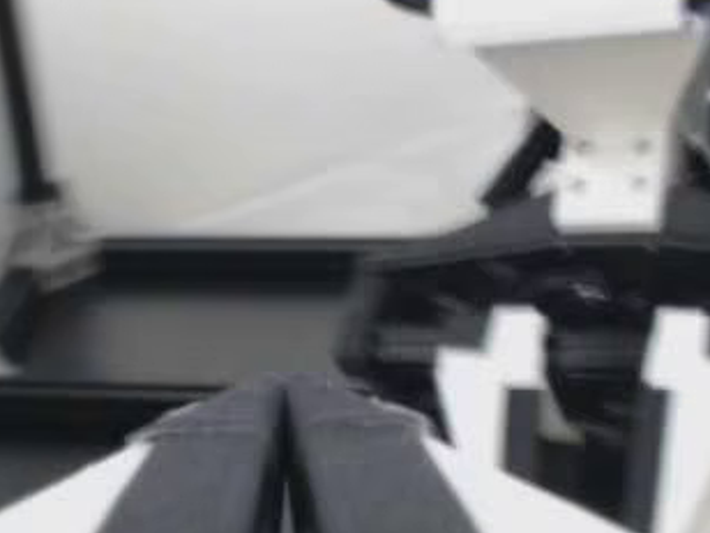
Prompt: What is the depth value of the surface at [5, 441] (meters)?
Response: 0.722 m

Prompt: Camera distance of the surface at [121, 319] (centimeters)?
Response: 77.8 cm

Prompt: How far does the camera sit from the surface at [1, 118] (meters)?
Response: 0.788 m

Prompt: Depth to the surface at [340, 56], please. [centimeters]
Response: 85.2 cm

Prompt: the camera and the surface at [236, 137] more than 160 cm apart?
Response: no

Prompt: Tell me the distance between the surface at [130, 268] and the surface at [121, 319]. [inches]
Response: 1.8 in

